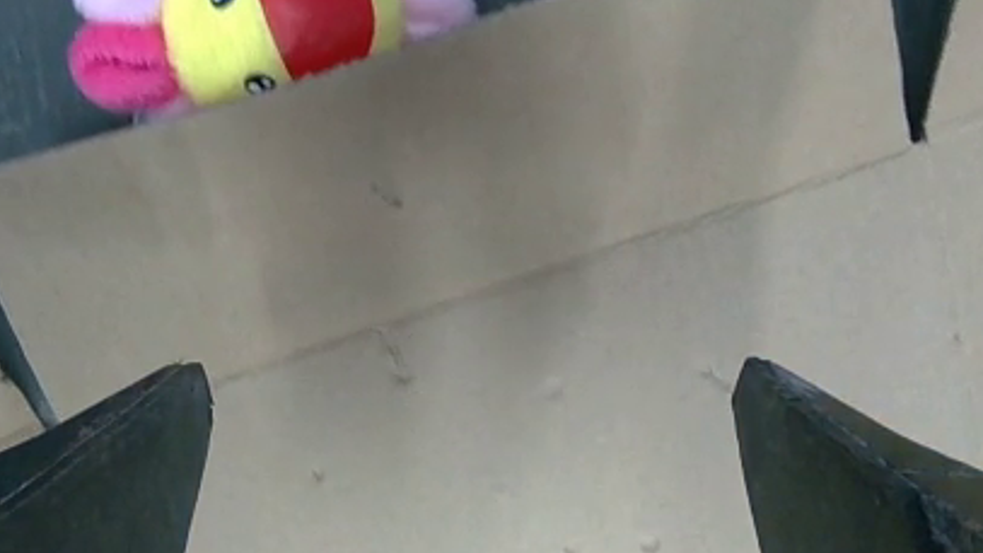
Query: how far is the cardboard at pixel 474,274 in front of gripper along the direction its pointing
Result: 3.9 cm
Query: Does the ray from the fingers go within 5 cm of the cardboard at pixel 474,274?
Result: Yes
